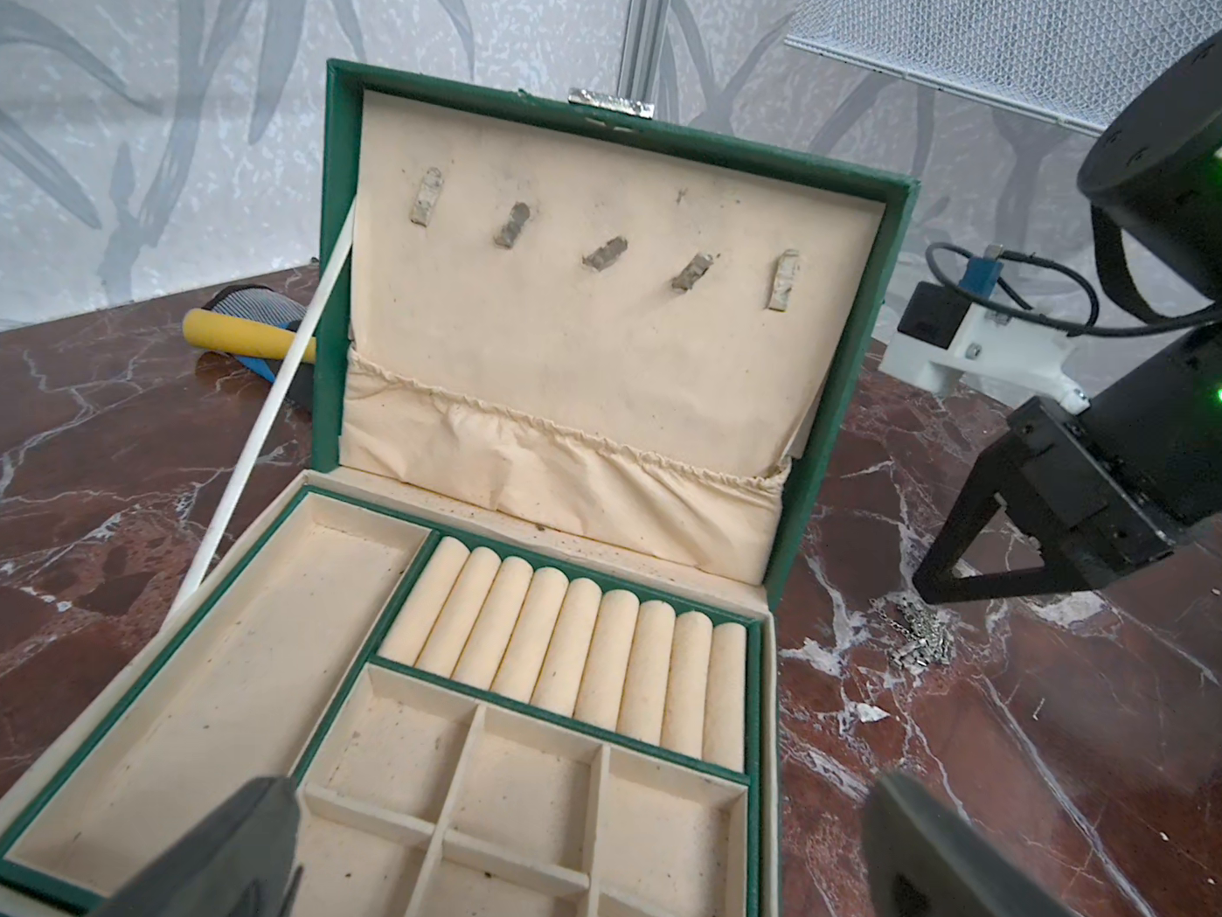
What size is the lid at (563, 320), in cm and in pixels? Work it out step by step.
Physical size ≈ 22.7 cm
Opposite edges: (350, 267), (851, 393)
Size in pixels = √((851 - 350)² + (393 - 267)²) = 517 px
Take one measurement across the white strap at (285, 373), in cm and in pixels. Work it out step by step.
Physical size ≈ 16.4 cm
Opposite edges: (183, 603), (354, 220)
Size in pixels = √((354 - 183)² + (603 - 220)²) = 419 px
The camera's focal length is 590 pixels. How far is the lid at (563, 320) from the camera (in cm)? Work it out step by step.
Depth = focal length · physical size / size in pixels = 590 · 22.7 / 517 = 25.9 cm
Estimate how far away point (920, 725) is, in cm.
29.8
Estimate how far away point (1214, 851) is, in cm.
27.2
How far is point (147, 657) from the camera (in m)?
0.20
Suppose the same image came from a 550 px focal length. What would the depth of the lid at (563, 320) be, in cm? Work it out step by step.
Depth = focal length · physical size / size in pixels = 550 · 22.7 / 517 = 24.1 cm
